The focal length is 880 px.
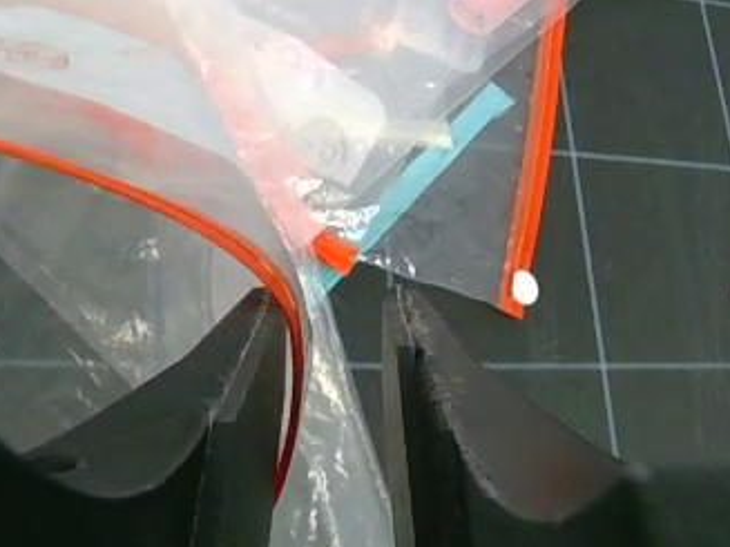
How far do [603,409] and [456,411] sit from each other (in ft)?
1.089

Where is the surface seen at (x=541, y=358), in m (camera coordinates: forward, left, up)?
(0.404, -0.080, -0.038)

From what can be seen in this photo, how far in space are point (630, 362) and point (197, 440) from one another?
36.6 cm

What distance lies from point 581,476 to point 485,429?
0.014 m

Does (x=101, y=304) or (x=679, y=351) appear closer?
(x=101, y=304)

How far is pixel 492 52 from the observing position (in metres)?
0.432

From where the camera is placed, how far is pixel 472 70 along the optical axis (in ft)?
1.397

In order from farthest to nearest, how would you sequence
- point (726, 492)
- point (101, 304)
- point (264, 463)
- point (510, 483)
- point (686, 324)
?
1. point (686, 324)
2. point (101, 304)
3. point (264, 463)
4. point (510, 483)
5. point (726, 492)

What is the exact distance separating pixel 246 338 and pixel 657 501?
0.287 feet

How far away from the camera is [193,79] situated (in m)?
0.368

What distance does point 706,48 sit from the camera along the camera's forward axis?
1.625 ft

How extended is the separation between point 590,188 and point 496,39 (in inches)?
3.49

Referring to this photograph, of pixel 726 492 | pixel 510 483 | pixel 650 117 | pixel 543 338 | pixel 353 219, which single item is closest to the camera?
pixel 726 492

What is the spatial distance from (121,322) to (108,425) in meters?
0.265

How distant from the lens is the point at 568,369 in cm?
40.7

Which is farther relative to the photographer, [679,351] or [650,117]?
[650,117]

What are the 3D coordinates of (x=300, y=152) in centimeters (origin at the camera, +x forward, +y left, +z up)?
(37.5, 2.8, 5.2)

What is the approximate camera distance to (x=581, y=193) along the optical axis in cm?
43.7

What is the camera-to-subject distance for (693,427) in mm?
421

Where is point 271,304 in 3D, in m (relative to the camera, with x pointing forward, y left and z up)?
(0.135, 0.014, -0.005)

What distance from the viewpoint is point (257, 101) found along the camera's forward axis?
378 millimetres

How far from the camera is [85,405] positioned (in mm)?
333

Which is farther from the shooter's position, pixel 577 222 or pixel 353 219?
pixel 577 222
